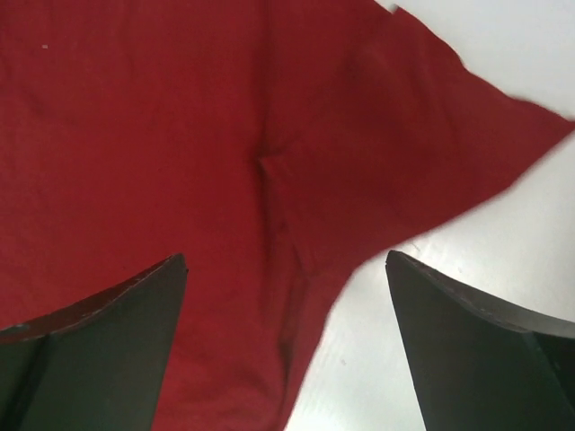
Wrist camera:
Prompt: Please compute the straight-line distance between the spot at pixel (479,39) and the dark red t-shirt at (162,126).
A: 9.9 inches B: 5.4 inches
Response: A

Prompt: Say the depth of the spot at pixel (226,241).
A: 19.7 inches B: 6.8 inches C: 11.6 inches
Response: C

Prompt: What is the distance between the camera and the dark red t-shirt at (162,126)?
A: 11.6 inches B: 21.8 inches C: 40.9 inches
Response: A

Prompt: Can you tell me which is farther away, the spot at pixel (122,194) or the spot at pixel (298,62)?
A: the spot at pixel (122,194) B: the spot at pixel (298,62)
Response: A

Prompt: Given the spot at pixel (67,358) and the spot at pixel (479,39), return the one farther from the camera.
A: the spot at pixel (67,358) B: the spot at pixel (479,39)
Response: B

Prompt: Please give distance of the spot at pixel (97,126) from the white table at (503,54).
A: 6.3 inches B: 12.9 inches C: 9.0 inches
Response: B

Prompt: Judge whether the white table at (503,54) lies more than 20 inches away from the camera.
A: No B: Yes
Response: A

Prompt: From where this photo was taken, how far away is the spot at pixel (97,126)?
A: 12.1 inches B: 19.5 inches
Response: A

